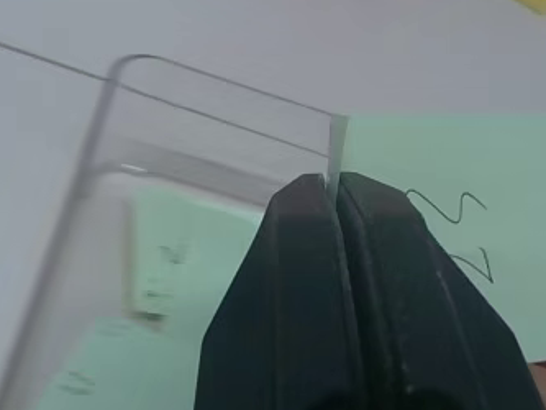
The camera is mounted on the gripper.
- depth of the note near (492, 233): 12.1 cm.
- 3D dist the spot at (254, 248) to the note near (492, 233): 6.0 cm.
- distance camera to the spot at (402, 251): 7.3 cm.
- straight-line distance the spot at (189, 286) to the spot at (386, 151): 12.9 cm.
